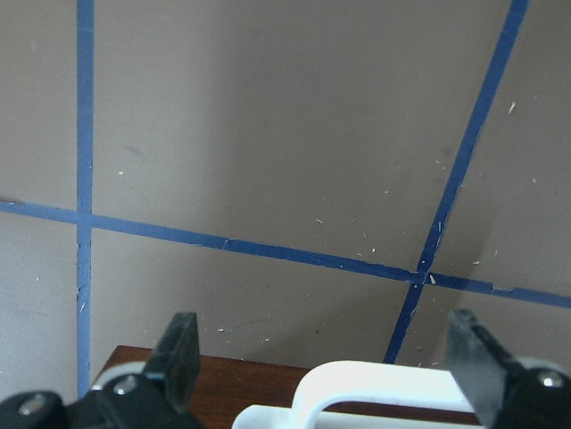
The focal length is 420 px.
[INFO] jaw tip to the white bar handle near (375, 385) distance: 36 millimeters
